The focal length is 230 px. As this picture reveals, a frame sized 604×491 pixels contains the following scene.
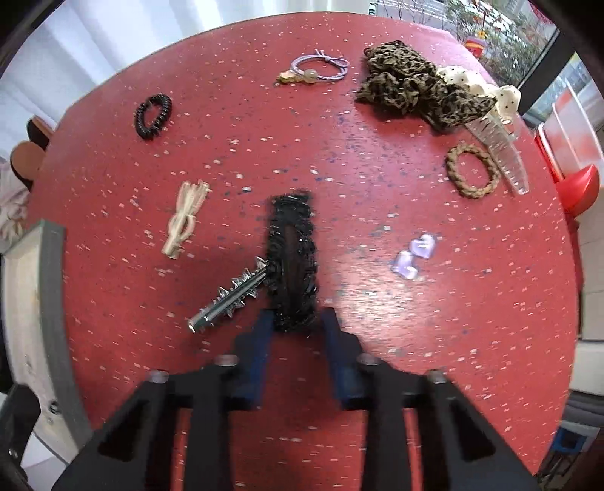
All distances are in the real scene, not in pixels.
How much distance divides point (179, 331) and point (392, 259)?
12.0cm

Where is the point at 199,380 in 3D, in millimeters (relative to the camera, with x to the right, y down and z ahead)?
(-32, 41, 66)

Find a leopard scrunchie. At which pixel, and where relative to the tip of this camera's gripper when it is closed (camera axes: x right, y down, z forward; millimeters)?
(412, 87), offset (75, -148, -22)

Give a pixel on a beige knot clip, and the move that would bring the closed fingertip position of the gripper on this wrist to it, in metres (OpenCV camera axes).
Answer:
(185, 219), offset (-0.065, -0.059, -0.007)

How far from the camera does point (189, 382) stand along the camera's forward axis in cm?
6.4

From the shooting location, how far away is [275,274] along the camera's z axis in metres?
0.11

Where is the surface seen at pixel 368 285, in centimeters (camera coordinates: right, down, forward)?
(3.5, 1.3, 11.0)

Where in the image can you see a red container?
[577,190]

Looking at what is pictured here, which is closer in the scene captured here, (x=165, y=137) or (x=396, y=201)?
(x=396, y=201)

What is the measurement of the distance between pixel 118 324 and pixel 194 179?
0.11 m

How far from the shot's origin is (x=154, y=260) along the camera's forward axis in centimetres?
12.0

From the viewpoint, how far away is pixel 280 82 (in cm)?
13.7

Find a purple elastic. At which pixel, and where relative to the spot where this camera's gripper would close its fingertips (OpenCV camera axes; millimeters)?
(321, 68), offset (19, -186, 8)

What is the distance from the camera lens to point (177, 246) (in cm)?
12.0

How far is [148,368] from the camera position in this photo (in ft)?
0.36

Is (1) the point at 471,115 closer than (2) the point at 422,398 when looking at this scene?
No

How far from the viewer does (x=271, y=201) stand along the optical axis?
120mm

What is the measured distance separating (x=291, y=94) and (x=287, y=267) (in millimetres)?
121

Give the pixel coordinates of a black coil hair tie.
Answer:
(153, 115)

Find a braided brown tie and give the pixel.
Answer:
(472,170)

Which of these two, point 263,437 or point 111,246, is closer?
point 263,437

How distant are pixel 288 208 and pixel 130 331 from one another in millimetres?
123

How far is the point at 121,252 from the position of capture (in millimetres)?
124
